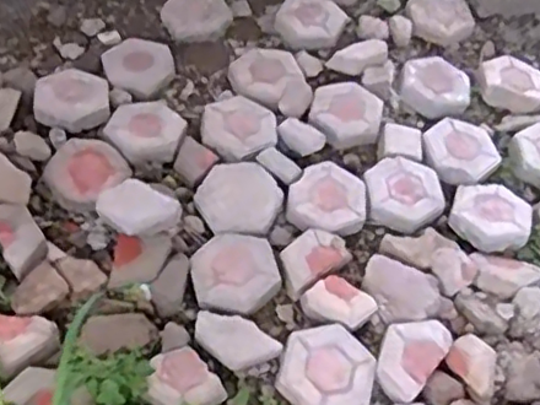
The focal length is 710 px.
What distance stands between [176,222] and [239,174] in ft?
0.772

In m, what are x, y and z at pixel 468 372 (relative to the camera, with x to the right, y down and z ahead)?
(0.438, 0.376, 1.601)

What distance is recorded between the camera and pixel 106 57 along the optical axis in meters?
2.082

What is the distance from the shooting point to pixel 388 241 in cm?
183.8

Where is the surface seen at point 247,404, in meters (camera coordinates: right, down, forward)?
(-0.049, 0.434, 1.535)

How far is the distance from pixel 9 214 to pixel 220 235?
1.675ft

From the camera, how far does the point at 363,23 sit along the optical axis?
7.640 ft

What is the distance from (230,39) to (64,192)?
768 millimetres

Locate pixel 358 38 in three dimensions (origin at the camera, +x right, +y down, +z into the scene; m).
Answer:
(0.285, -0.526, 2.305)

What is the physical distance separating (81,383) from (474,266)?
3.122ft

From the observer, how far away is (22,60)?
2.129 meters

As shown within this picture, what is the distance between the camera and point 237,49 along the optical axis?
2.214 metres

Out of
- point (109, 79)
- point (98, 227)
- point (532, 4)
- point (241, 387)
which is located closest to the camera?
point (241, 387)

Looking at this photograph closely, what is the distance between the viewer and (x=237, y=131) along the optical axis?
1.932 metres

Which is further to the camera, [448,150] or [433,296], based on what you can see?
[448,150]

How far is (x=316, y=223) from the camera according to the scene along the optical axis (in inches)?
72.62

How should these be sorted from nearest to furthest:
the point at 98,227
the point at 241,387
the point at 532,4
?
the point at 241,387
the point at 98,227
the point at 532,4

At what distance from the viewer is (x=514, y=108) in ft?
7.146

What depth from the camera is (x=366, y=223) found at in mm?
1878

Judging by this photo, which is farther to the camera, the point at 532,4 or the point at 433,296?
the point at 532,4

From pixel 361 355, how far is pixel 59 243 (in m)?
0.793

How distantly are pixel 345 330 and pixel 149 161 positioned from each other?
68.6 cm

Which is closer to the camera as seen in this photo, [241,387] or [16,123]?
[241,387]
